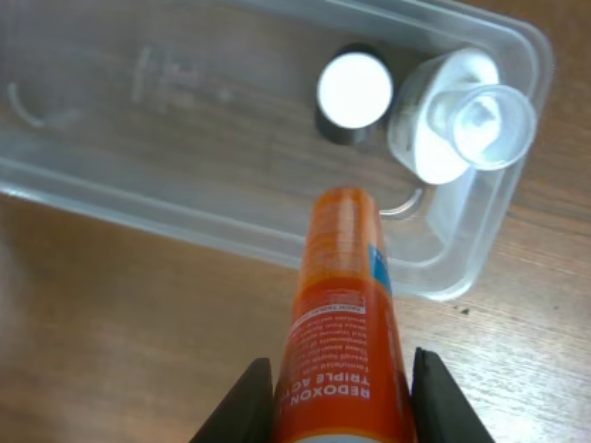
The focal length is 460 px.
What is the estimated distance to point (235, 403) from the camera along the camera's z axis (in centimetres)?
7.3

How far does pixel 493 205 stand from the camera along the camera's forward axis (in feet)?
0.701

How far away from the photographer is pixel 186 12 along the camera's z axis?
294mm

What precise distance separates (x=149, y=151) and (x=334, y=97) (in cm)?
17.6

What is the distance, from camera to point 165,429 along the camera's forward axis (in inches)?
15.00

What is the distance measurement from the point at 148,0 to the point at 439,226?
0.760ft

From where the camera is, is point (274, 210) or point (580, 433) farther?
point (580, 433)

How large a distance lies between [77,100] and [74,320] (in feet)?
0.543

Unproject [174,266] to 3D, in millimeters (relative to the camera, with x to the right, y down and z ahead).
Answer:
(-88, 33, 343)

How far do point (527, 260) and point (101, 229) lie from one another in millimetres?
305

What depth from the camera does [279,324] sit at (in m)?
0.347

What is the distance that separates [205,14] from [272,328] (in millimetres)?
223

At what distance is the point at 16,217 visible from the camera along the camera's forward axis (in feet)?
1.131

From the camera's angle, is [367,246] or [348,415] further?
[367,246]

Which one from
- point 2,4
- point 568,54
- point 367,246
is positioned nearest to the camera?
point 367,246

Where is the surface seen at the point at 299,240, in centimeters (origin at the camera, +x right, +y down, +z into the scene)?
(0.3, 1.3, 32.7)

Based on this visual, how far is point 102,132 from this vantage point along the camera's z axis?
32.1cm

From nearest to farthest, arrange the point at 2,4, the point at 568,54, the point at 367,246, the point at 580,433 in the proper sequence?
1. the point at 367,246
2. the point at 568,54
3. the point at 2,4
4. the point at 580,433

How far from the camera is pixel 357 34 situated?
28.7cm

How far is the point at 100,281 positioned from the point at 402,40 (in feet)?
0.899

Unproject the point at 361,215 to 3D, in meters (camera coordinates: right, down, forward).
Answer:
(0.019, -0.002, 0.133)

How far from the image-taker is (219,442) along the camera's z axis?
0.208 feet

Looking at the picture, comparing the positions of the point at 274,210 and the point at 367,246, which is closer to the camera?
the point at 367,246
